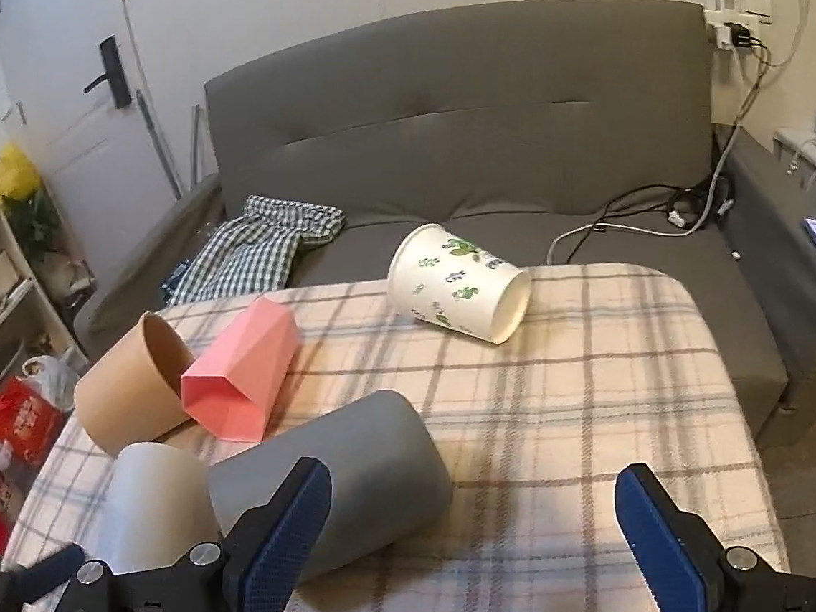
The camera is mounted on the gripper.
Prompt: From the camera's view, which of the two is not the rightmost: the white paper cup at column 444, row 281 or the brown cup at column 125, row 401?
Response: the brown cup

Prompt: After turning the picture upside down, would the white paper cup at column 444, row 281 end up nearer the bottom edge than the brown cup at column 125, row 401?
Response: yes

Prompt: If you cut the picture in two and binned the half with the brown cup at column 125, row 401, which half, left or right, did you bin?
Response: left

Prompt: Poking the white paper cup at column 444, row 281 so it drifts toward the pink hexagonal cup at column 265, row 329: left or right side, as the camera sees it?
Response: right

